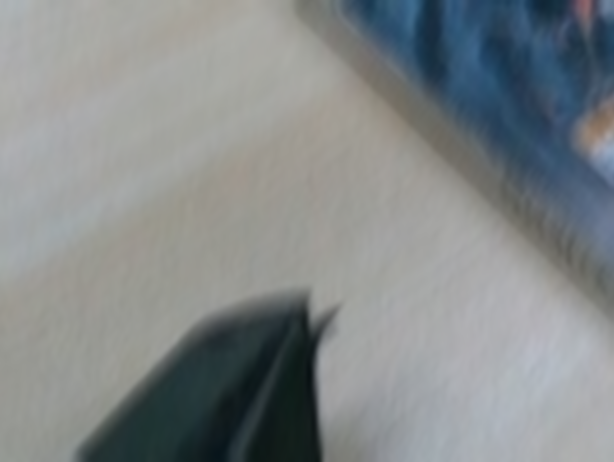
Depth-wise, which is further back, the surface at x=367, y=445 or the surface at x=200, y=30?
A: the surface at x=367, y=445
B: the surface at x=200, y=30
B
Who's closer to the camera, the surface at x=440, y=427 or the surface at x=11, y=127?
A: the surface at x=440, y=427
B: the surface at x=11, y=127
A
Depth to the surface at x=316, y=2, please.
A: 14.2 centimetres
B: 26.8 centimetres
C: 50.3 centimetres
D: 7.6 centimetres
A
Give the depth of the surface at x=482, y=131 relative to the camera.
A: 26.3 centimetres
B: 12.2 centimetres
B
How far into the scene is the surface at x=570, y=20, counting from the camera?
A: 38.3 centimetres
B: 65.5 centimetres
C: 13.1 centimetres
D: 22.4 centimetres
C
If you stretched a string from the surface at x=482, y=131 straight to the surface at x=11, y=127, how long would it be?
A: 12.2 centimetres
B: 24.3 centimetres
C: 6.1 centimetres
C
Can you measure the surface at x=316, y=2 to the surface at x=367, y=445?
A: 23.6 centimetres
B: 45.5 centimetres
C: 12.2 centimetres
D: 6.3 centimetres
D
